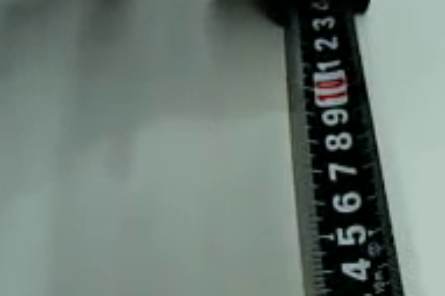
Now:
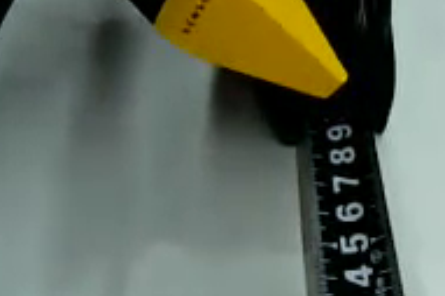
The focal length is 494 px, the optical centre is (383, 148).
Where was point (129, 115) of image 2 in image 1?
[136, 17]
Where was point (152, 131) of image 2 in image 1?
[157, 27]
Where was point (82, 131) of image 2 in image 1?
[92, 34]
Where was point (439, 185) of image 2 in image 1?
[413, 59]
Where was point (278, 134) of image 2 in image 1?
[270, 16]
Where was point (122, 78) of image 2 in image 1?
out of view
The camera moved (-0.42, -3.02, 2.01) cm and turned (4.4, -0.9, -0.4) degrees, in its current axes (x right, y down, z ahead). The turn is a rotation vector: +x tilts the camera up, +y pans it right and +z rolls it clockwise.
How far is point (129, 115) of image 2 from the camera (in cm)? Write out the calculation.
Same point in image 1: (136, 17)
Lens distortion: too large to triangulate
Estimated depth ≈ 17.7 cm
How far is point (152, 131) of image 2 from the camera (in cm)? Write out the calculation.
Same point in image 1: (157, 27)
Lens distortion: too large to triangulate
Estimated depth ≈ 17.2 cm
